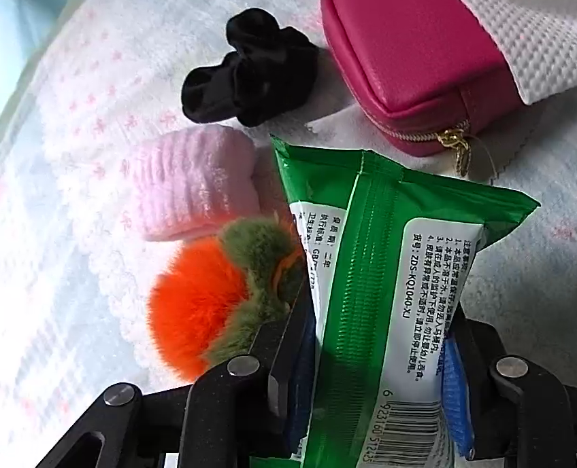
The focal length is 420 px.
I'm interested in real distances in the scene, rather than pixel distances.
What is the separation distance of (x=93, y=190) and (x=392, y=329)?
274 millimetres

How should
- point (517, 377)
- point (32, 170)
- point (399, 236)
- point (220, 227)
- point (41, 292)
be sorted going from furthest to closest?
point (32, 170) → point (41, 292) → point (220, 227) → point (399, 236) → point (517, 377)

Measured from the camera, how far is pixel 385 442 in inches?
3.35

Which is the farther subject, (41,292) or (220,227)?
(41,292)

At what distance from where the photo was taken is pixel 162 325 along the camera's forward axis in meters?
0.150

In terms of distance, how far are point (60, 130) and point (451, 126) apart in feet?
1.196

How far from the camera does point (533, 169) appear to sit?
13.6 centimetres

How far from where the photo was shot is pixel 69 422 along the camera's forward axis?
271 mm

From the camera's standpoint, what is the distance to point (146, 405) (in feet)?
0.252

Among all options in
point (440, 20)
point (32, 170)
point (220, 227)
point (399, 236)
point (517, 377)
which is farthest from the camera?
point (32, 170)

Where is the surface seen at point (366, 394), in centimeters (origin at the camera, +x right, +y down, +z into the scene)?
(1.6, 3.6, 8.7)

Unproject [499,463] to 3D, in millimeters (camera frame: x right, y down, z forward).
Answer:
(71, 87, 122)

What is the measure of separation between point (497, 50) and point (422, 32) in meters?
0.027

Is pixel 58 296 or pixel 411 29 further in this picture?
pixel 58 296

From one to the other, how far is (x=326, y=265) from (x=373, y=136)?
0.335ft

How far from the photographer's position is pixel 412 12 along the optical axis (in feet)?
0.419

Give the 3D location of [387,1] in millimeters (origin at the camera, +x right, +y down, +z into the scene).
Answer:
(34, -86, 134)

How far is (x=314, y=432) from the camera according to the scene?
0.088m

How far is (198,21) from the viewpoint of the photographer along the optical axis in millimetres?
273

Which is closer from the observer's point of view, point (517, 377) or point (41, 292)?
point (517, 377)

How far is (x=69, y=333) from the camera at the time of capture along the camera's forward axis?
28.2 cm

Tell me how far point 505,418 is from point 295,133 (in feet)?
0.541
